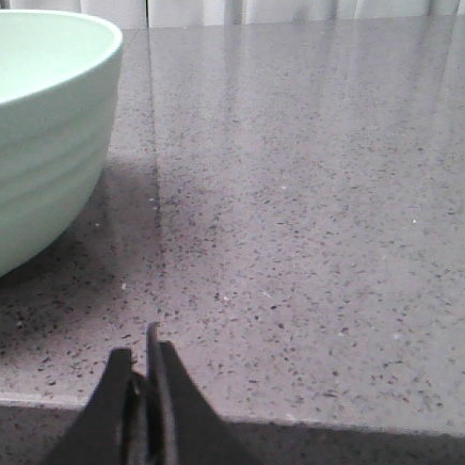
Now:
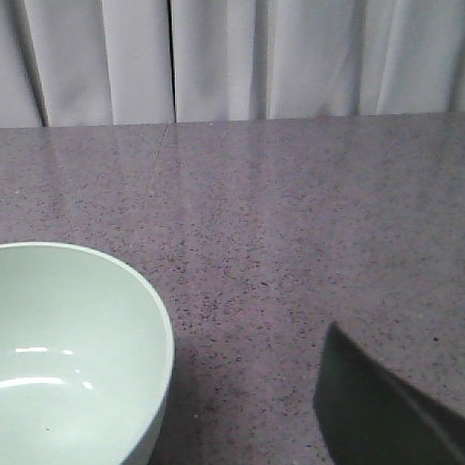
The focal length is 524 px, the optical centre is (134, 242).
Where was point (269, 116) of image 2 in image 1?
[244, 22]
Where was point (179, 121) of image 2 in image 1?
[152, 26]
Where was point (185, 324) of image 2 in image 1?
[146, 156]
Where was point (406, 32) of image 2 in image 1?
out of view
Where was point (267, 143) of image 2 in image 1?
[241, 41]
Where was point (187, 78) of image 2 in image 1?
out of view
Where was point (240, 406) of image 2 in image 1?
[203, 207]
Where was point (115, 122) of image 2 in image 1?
hidden
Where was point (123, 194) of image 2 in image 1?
hidden
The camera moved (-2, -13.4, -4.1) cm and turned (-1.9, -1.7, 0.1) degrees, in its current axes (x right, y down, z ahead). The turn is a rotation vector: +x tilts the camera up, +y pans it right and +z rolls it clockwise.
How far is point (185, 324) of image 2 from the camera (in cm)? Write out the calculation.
Same point in image 1: (146, 156)
Lens distortion: small
Without the rotation = (146, 156) rotated by (1.9, 1.7, -0.1) degrees = (162, 138)
Disparity in y = 138 - 324 = -186 px
Pixels from centre = 138 - 242 = -104 px
Depth = (focal length * move down - pixels from centre * move ahead) / disparity = (524 * (-13.4) - (-104) * (-4.1)) / (-186) = (-7021.6 - 426.4) / (-186) = -7448 / (-186) = 40.0 cm
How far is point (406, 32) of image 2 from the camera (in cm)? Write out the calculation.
Same point in image 1: out of view, so can't triangulate
Estimated depth ~ 62.6 cm
